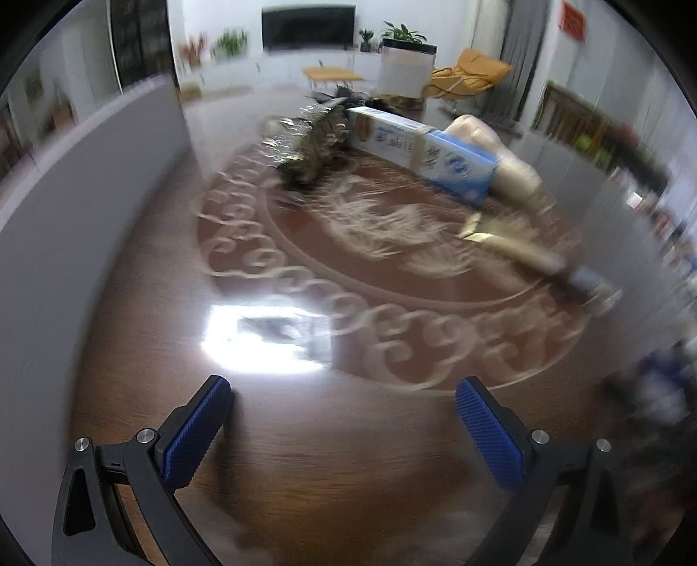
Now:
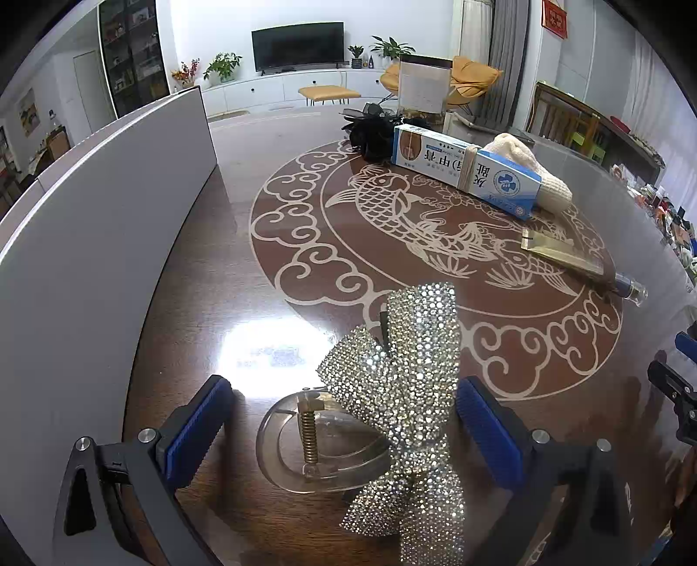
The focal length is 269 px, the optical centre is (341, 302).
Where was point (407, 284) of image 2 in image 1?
[318, 261]
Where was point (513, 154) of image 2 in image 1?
[472, 136]
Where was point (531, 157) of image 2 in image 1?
[495, 140]
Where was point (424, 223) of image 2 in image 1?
[357, 203]
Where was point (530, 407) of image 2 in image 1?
[429, 401]
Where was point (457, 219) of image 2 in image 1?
[397, 200]
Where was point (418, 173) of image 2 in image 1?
[372, 155]
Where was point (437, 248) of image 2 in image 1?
[363, 227]
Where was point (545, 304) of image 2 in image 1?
[479, 293]
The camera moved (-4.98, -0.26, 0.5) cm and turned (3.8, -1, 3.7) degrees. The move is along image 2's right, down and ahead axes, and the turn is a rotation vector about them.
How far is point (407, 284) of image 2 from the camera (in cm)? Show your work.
Same point in image 1: (318, 261)
Lens distortion: small
Corrected for the turn = (318, 261) rotated by (-3.8, 1, -3.7) degrees = (321, 281)
Parallax in x = 321 - 407 = -86 px
Pixels from centre = 321 - 341 = -20 px
Depth = (focal length × move right - pixels from centre × move ahead) / parallax = (269 × (-4.98) - (-20) × 0.5) / (-86) = (-1339.62 - (-10)) / (-86) = -1329.62 / (-86) = 15.5 cm
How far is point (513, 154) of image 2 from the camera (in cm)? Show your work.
Same point in image 1: (472, 136)
Lens distortion: too large to triangulate
Estimated depth ≈ 17.9 cm
